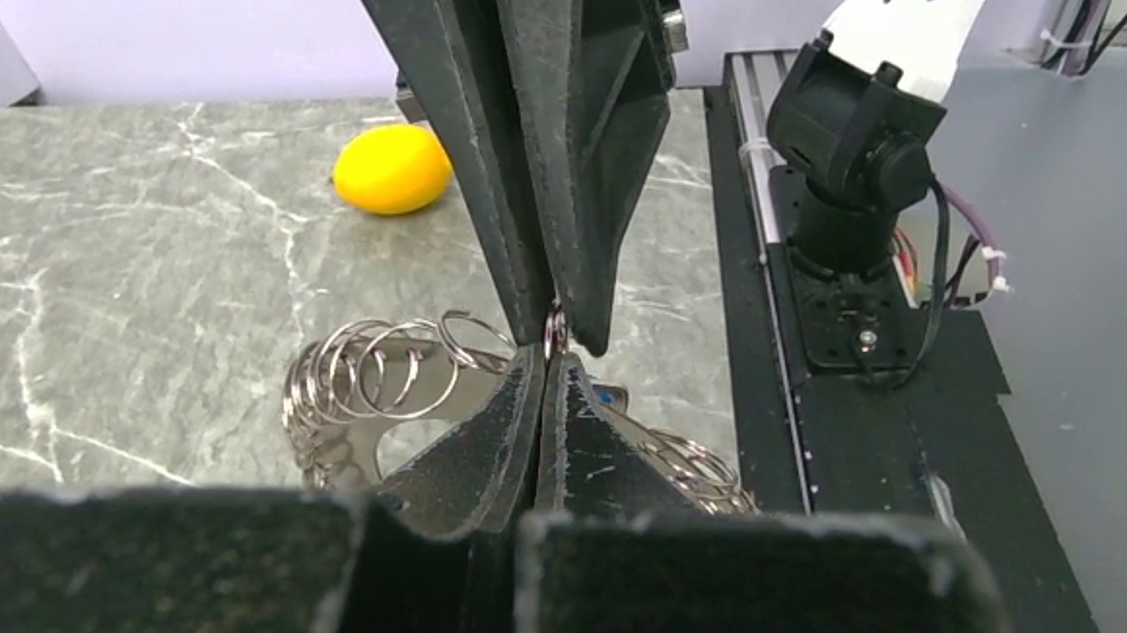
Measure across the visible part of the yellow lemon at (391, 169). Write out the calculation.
Actual size ≈ 6.7 cm
Edge pixels: (391, 125), (391, 214)
Size in the image = 214 − 125 = 89 px
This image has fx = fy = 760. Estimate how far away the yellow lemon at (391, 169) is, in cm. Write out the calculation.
Depth = focal length × actual size ÷ size in the image = 760 × 6.7 ÷ 89 = 57.2 cm
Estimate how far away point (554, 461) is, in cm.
9.1
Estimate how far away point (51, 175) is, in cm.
66.3
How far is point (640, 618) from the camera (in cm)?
3.0
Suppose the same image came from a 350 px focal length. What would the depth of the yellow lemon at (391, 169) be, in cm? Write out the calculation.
Depth = focal length × actual size ÷ size in the image = 350 × 6.7 ÷ 89 = 26.3 cm
